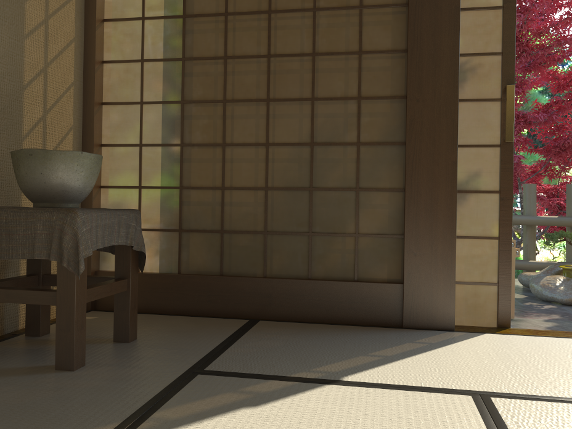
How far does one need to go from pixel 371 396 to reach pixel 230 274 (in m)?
1.49

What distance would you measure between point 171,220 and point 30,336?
1.01 m

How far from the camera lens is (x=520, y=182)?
5.88 metres

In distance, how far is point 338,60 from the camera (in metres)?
3.01

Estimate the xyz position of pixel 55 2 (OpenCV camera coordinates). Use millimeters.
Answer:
(-1235, -1136, 2899)

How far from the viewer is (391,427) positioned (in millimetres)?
1530

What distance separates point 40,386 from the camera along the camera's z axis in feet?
5.92

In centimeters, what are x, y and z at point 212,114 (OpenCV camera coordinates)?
(-42, -57, 314)

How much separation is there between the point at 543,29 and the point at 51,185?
4.78 m

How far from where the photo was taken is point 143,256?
8.13 feet

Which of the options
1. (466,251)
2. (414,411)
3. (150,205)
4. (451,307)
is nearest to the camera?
(414,411)

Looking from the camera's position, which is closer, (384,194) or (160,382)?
(160,382)

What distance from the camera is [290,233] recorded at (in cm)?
306

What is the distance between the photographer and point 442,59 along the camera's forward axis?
283 centimetres

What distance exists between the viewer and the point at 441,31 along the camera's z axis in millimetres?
2828

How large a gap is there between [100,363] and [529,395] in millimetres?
1539

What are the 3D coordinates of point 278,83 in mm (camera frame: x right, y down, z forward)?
(-40, -738, 3074)

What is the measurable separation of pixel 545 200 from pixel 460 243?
3.54 metres

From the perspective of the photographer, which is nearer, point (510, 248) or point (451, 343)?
point (451, 343)

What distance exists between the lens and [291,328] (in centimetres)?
278

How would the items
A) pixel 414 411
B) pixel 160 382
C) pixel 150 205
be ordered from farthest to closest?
pixel 150 205 > pixel 160 382 > pixel 414 411

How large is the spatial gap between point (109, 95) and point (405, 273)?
2.00 meters

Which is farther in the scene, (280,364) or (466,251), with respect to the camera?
(466,251)
